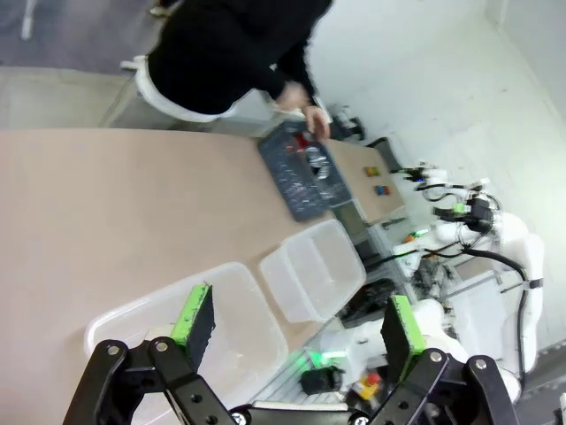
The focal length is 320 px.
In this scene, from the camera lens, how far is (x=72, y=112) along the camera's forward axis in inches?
51.55

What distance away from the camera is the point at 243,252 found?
2.430 feet

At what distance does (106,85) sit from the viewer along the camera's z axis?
154.2cm

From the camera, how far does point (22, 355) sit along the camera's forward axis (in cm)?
30.7

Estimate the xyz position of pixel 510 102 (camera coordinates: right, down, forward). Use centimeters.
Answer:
(222.9, -112.1, 242.7)

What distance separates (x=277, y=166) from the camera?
0.953 metres

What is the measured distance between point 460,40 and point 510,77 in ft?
2.111

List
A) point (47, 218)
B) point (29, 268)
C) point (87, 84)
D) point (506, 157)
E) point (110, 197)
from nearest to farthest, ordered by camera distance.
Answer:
point (29, 268) < point (47, 218) < point (110, 197) < point (87, 84) < point (506, 157)

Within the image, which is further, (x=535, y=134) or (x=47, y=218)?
(x=535, y=134)

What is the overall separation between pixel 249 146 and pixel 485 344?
67.90 inches

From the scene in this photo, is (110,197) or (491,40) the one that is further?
(491,40)

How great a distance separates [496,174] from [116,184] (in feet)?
10.394

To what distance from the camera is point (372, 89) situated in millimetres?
3161

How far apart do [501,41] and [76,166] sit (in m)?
3.600

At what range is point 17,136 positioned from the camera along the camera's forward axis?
1.381ft

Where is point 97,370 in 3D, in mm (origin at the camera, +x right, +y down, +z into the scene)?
(-56, 46, 78)

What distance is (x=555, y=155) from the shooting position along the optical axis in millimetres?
2237

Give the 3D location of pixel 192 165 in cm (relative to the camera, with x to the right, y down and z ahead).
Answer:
(-21.7, -12.4, 74.2)

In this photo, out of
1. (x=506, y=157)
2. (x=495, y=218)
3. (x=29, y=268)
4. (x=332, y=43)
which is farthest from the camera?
(x=506, y=157)

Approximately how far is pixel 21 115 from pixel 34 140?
1043 mm

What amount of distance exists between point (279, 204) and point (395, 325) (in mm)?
826

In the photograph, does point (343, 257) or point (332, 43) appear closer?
point (343, 257)

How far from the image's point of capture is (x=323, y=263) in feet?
3.203
